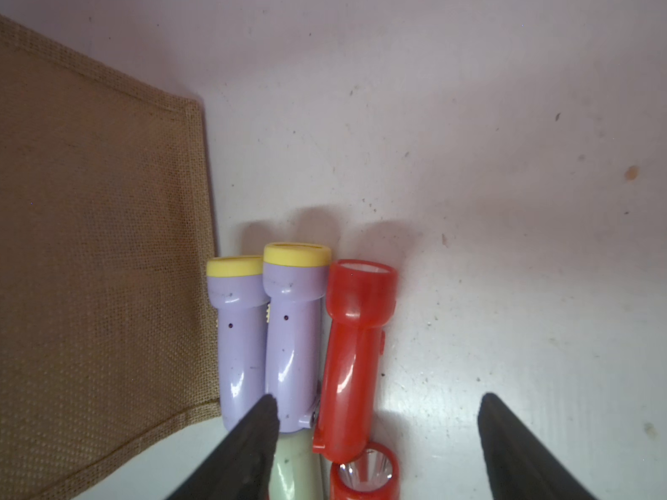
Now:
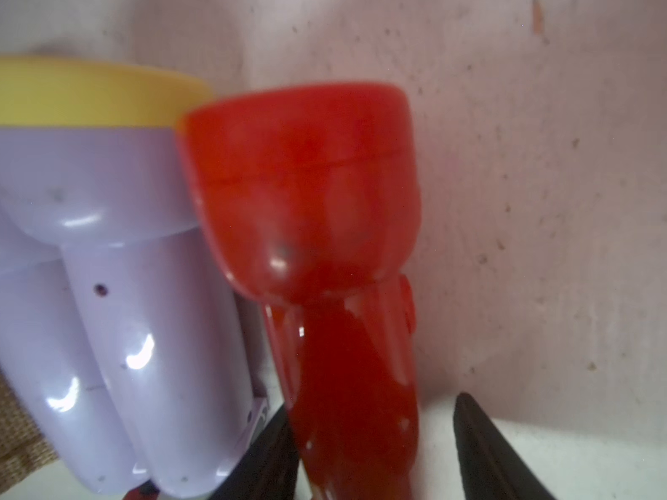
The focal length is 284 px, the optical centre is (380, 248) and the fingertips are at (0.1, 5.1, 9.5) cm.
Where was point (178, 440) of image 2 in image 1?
[291, 393]
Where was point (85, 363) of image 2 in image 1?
[254, 354]
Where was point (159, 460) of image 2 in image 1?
[282, 400]
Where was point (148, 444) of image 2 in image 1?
[280, 389]
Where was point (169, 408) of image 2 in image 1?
[292, 373]
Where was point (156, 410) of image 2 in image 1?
[288, 372]
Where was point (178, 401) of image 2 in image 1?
[297, 371]
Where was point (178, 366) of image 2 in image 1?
[300, 355]
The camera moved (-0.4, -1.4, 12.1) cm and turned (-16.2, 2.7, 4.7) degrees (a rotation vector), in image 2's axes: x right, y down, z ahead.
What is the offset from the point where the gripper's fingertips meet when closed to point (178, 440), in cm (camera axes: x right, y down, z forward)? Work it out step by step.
In image 1: (291, 393)
Lens distortion: small
With the camera's turn undone = (291, 393) rotated by (16.2, -2.7, -4.7) degrees = (294, 310)
Disparity in y = 310 - 440 = -130 px
Pixels from centre = 310 - 248 = 62 px
Depth = (focal length · move down - pixels from centre · move ahead) / disparity = (284 · (-1.4) - 62 · 12.1) / (-130) = (-397.6 - 750.2) / (-130) = -1147.8 / (-130) = 8.8 cm
Right of the camera ≈ -6.3 cm
Down from the camera ≈ 5.6 cm
From the fingertips = (right, down, depth) - fingertips = (-6.3, 5.6, 8.8) - (0.1, 5.1, 9.5) = (-6.4, 0.5, -0.7) cm
Between the fingers? no
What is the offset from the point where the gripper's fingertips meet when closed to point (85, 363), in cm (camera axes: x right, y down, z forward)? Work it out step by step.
In image 1: (254, 354)
Lens distortion: small
With the camera's turn undone = (254, 354) rotated by (16.2, -2.7, -4.7) degrees = (252, 280)
Disparity in x = 252 - 85 = 167 px
Pixels from centre = 252 - 380 = -128 px
Depth = (focal length · move right - pixels from centre · move ahead) / disparity = (284 · (-0.4) - (-128) · 12.1) / 167 = (-113.6 - (-1548.8)) / 167 = 1435.2 / 167 = 8.6 cm
Right of the camera ≈ -9.0 cm
Down from the camera ≈ 3.3 cm
From the fingertips = (right, down, depth) - fingertips = (-9.0, 3.3, 8.6) - (0.1, 5.1, 9.5) = (-9.1, -1.8, -0.9) cm
Between the fingers? no
